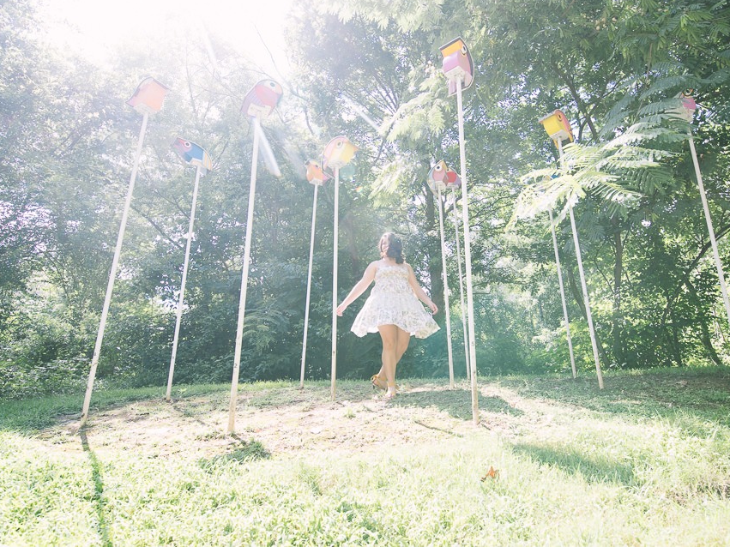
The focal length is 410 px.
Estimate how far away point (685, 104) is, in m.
3.706
